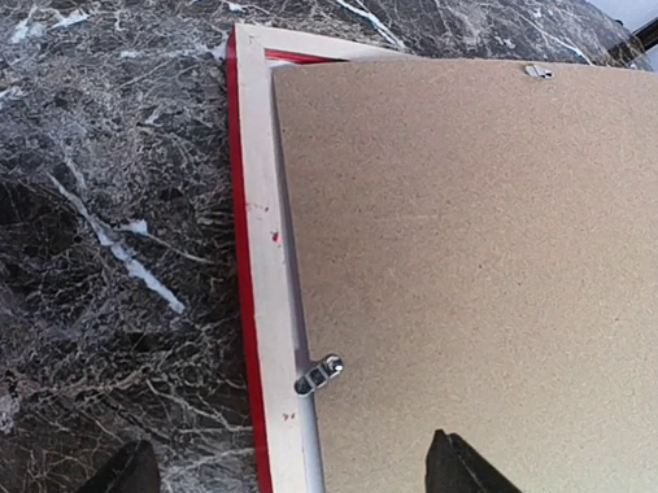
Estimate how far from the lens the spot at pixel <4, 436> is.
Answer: 5.3 in
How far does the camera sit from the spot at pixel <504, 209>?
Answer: 8.2 in
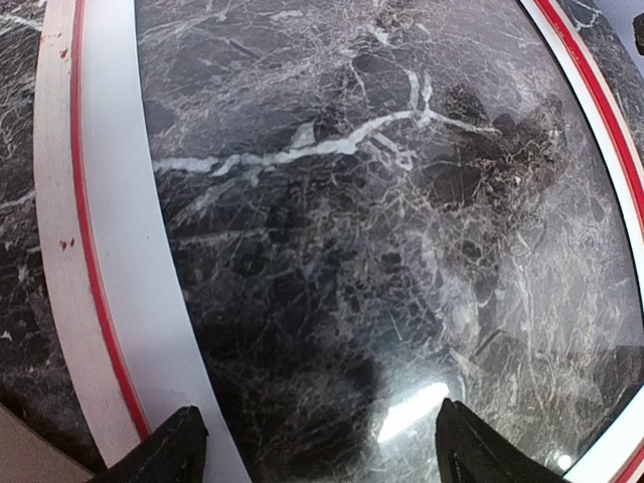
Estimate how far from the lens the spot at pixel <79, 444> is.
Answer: 3.6 in
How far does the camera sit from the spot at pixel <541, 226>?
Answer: 5.9 in
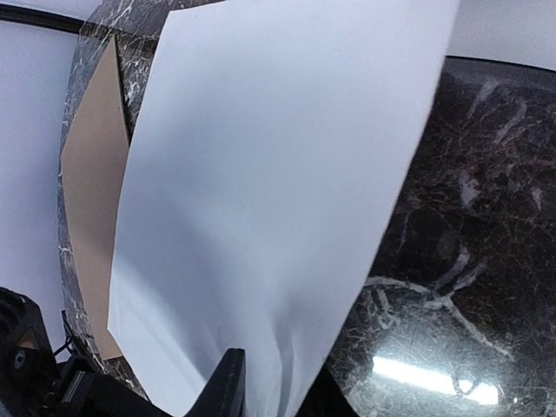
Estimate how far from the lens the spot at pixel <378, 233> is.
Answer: 5.1 in
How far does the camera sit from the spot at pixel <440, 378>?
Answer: 4.3 in
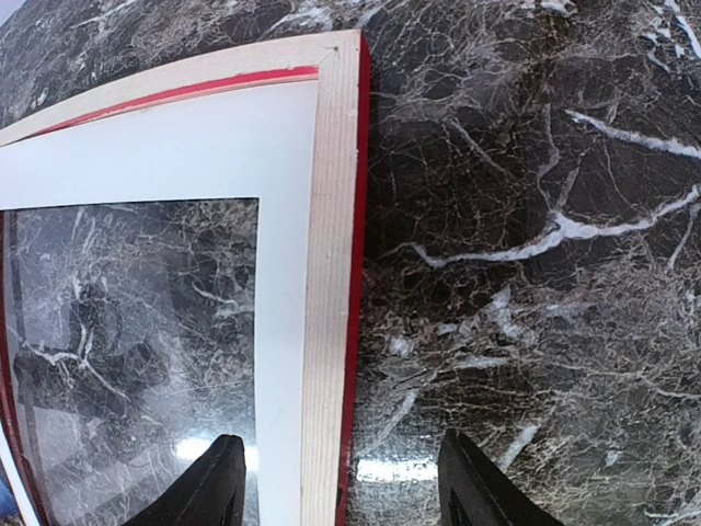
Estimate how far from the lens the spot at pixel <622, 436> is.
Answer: 4.6 in
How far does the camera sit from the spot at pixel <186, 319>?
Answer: 6.8 in
